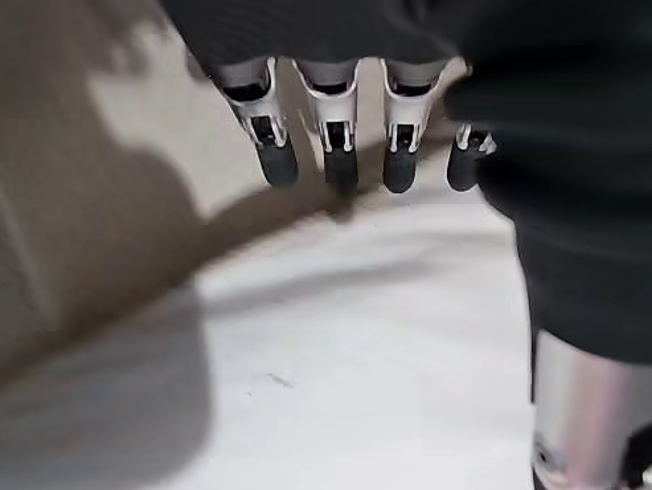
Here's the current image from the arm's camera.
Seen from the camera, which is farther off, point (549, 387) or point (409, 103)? point (409, 103)
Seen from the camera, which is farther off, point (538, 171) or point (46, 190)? point (46, 190)
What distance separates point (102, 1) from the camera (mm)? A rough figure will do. 214 mm
